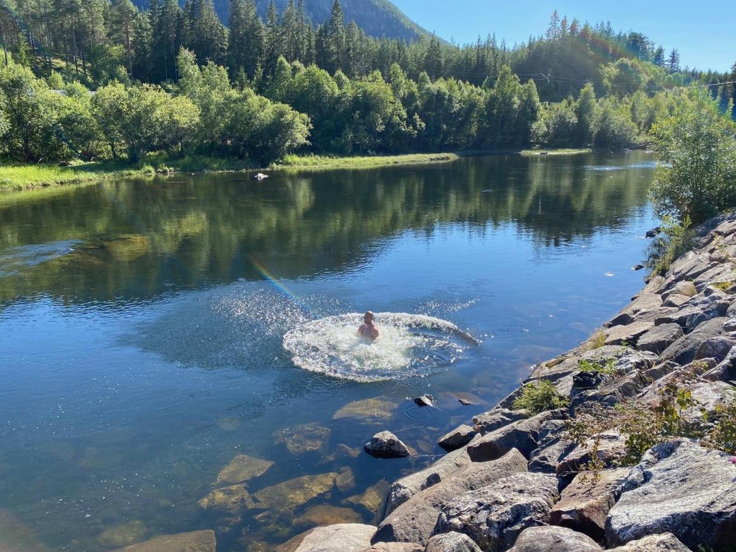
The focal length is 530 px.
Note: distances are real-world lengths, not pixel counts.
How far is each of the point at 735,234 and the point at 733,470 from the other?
81.1 ft

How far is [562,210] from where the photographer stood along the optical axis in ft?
182

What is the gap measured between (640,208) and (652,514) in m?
56.3

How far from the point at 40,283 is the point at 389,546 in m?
29.3

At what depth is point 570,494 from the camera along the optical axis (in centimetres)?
842

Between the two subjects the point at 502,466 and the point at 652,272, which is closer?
the point at 502,466

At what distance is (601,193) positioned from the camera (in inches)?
2606

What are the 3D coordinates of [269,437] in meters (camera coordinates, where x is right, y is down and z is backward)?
(-2.91, 4.77, -15.81)

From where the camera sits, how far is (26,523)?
12.4m

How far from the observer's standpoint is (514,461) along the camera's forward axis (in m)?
11.2

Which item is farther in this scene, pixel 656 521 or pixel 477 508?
pixel 477 508

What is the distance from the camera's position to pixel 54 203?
191 ft

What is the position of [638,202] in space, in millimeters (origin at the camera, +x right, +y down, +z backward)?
(30172, -8189, -59437)

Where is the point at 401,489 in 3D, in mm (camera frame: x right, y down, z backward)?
(729, 4705, -11754)

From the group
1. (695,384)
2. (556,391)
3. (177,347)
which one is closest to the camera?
(695,384)

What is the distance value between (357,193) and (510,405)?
55579 mm

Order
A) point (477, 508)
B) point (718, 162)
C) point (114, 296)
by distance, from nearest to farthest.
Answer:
point (477, 508) → point (114, 296) → point (718, 162)

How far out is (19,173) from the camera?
239 feet

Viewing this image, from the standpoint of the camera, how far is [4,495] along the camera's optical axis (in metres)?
13.4

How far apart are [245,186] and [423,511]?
70712 mm

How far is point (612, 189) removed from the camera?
70.0m

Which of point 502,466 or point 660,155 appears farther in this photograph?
point 660,155

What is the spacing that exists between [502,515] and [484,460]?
14.1 feet
